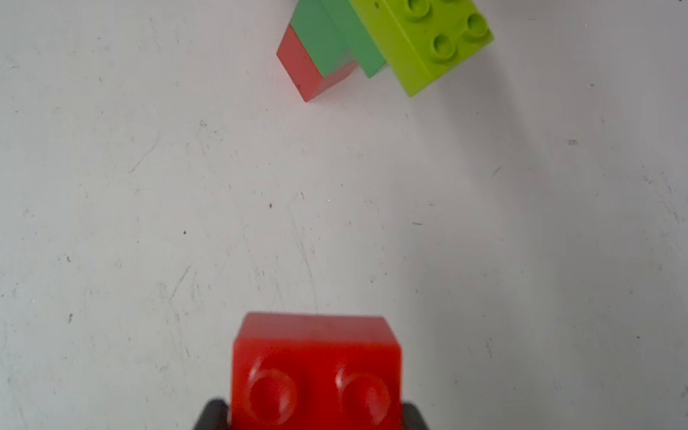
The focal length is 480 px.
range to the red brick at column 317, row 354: 9 cm
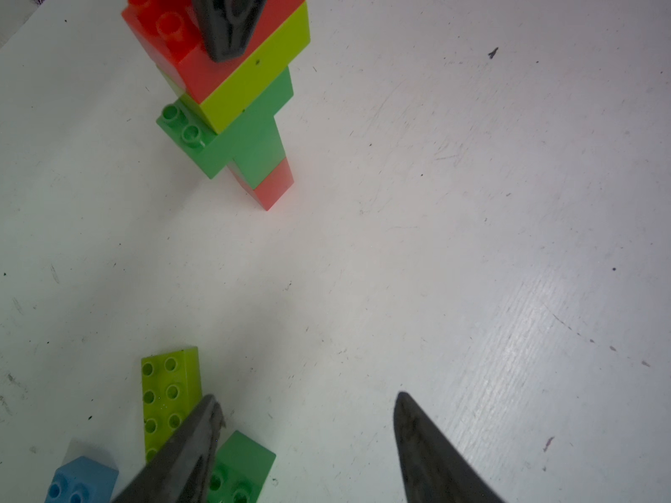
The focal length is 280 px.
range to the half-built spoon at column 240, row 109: 12 cm
